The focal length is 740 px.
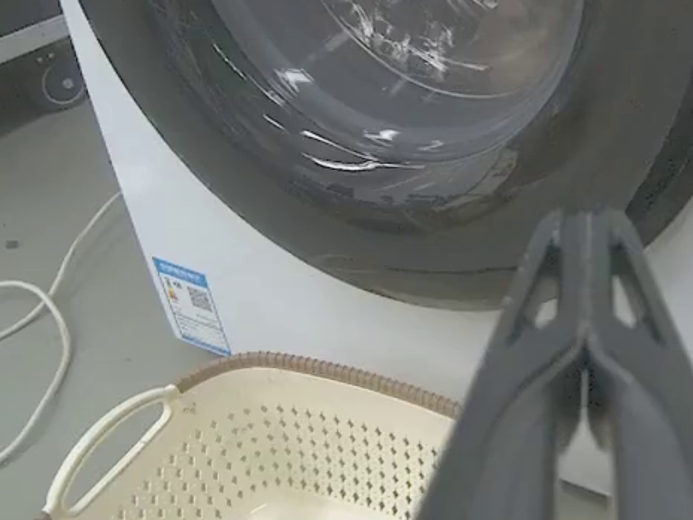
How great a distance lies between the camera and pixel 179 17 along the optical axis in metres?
0.56

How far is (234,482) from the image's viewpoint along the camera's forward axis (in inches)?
27.53

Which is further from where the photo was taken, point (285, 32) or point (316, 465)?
point (316, 465)

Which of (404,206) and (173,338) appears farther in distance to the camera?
(173,338)

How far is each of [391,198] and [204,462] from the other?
297 mm

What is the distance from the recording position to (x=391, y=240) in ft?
1.72

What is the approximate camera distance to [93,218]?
1.17 metres

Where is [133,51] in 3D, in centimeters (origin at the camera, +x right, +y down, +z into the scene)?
(-15.3, -15.5, 58.9)

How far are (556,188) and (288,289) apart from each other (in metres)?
0.34

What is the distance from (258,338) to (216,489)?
5.86 inches

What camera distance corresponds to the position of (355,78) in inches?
22.29

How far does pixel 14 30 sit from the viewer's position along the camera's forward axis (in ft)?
4.33

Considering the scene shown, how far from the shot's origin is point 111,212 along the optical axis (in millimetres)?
1176

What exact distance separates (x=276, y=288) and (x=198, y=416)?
12.5cm

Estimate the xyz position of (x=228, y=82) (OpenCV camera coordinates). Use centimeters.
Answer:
(-8.4, -13.1, 57.3)

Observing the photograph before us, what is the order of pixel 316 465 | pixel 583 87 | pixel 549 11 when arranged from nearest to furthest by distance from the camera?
pixel 583 87 → pixel 549 11 → pixel 316 465

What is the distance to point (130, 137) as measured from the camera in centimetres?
70.7

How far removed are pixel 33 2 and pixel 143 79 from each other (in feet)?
2.82

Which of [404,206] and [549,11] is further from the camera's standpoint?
[404,206]

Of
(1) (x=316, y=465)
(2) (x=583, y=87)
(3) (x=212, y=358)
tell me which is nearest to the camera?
(2) (x=583, y=87)

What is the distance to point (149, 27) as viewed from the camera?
0.57 m

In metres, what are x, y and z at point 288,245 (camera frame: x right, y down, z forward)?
(-0.042, -0.012, 0.596)

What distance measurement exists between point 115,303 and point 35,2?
2.041 ft
